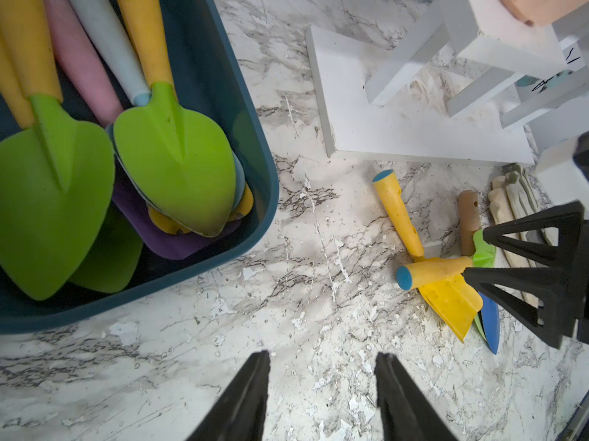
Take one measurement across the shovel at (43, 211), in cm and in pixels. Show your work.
Real size ≈ 13.7 cm
Endpoints: (38, 299), (53, 60)
Size in pixels = √((53 − 38)² + (299 − 60)²) = 239 px
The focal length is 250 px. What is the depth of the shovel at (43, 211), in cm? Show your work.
Depth = focal length × real size / size in pixels = 250 × 13.7 / 239 = 14.3 cm
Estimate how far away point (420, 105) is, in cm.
35.8
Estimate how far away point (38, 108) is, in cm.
14.8
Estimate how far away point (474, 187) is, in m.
0.406
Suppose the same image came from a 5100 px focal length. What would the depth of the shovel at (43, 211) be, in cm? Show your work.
Depth = focal length × real size / size in pixels = 5100 × 13.7 / 239 = 292.3 cm
